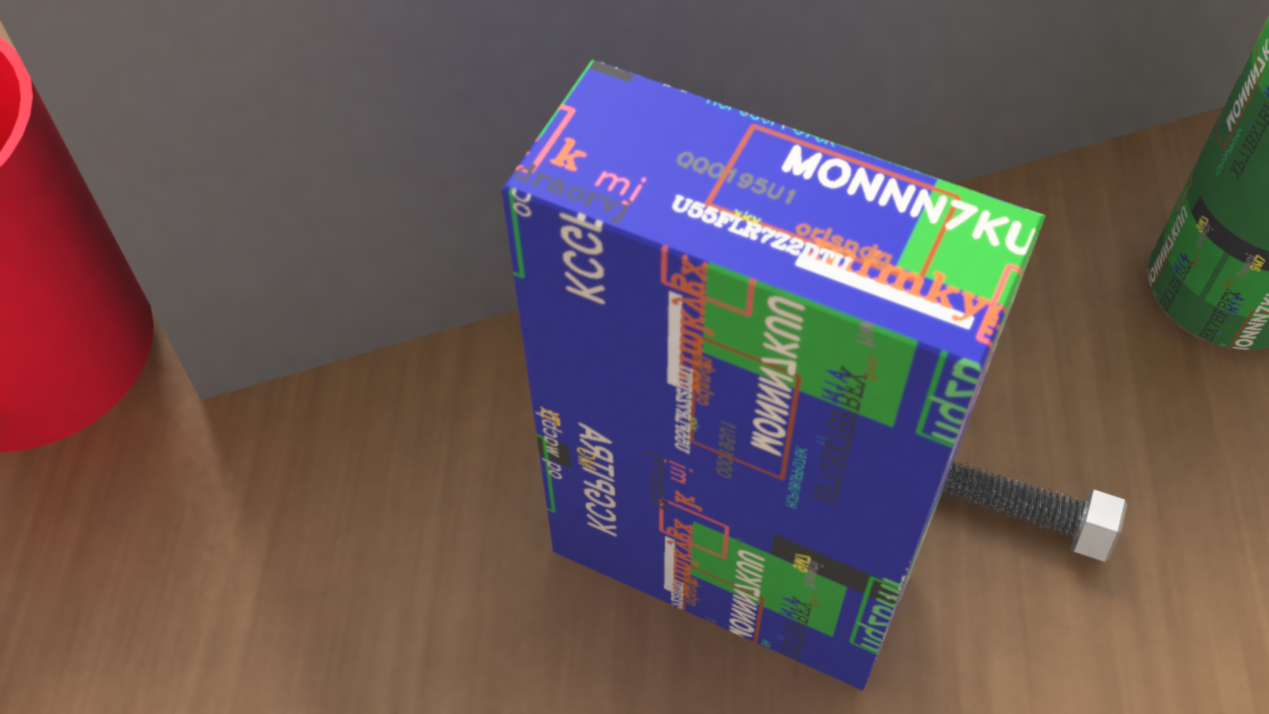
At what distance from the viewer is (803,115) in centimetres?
42.6

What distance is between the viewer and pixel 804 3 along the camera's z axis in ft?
1.27

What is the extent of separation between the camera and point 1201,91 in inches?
19.31

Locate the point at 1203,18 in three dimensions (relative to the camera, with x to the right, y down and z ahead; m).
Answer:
(0.188, -0.112, 0.455)

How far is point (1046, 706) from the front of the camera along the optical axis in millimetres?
382

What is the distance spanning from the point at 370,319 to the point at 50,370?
9.5 cm

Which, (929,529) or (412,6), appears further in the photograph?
(929,529)

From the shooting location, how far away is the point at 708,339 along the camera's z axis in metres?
0.28

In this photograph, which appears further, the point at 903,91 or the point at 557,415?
the point at 903,91

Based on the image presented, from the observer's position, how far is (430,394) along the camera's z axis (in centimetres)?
44.0

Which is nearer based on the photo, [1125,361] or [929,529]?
[929,529]

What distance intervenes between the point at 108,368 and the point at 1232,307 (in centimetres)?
34.8

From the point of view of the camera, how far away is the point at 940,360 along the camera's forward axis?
0.25 metres

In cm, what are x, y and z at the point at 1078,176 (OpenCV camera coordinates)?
(15.6, -6.4, 48.6)

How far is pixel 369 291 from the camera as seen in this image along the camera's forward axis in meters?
0.42

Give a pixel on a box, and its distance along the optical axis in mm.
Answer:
(749, 357), 277 mm

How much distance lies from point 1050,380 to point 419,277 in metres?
0.20

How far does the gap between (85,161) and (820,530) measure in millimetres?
203
